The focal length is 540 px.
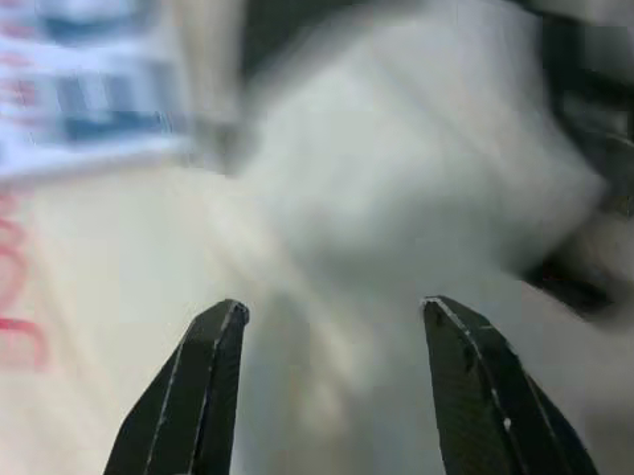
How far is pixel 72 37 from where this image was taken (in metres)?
0.148

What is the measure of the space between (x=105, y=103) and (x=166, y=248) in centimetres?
4.3

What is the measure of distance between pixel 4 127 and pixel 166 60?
4.7cm

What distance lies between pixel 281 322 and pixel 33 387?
6.6 cm

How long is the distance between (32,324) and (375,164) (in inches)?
4.30

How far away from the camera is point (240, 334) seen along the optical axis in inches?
4.31

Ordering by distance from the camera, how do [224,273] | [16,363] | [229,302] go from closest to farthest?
[229,302] → [16,363] → [224,273]

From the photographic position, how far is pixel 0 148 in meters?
0.139

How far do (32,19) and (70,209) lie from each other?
0.053 metres

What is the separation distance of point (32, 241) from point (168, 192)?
38 millimetres

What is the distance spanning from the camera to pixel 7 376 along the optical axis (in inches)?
5.09

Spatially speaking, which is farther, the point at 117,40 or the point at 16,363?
the point at 117,40

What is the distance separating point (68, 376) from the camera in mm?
132

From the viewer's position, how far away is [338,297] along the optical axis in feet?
0.523

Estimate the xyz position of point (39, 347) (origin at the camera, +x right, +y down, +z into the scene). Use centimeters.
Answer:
(-7.0, 2.8, 13.3)

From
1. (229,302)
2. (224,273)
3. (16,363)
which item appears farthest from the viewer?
(224,273)

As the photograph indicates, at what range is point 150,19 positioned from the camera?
0.156 meters

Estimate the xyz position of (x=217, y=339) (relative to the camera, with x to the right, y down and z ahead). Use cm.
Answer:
(-1.6, 1.7, 8.8)

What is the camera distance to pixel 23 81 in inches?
5.62

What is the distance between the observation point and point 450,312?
3.92 inches

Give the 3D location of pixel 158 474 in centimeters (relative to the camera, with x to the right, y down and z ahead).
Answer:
(-2.0, 3.0, 6.5)

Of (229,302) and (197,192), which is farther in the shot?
(197,192)
